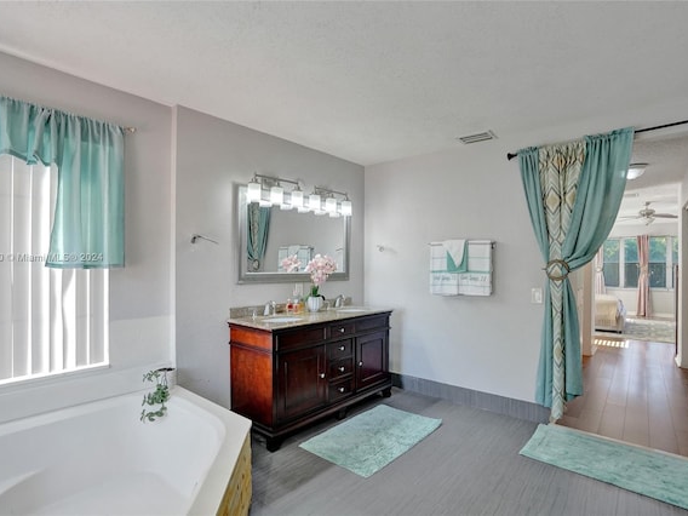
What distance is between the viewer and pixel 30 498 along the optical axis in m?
1.98

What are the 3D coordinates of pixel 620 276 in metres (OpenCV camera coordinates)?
(6.87, 0.47, 9.61)

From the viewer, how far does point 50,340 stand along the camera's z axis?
2.29 m

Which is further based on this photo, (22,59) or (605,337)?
(605,337)

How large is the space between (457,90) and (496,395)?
2.72 meters

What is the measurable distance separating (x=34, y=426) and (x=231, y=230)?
1795 millimetres

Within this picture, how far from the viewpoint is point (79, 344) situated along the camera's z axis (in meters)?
2.40

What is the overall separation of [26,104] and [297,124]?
1832mm

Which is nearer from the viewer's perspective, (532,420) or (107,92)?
(107,92)

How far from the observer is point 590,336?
577 centimetres

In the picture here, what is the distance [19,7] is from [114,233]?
4.05 feet

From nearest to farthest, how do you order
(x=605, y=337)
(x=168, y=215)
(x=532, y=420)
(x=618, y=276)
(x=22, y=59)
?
(x=22, y=59) → (x=168, y=215) → (x=532, y=420) → (x=605, y=337) → (x=618, y=276)

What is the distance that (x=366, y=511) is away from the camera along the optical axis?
2.13 meters

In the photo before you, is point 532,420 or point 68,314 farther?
point 532,420

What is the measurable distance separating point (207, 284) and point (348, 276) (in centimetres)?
177

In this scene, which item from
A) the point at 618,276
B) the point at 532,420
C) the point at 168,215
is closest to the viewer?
the point at 168,215

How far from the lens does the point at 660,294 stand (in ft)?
29.9

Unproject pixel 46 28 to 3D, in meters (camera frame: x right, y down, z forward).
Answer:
(-1.53, -1.18, 1.92)

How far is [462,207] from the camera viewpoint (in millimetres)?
3855

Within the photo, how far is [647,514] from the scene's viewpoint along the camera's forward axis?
215cm

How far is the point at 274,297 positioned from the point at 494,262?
83.1 inches

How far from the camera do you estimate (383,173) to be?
4.46 m

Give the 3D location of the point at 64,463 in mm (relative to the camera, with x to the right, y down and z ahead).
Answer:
(-1593, 1171, 2132)
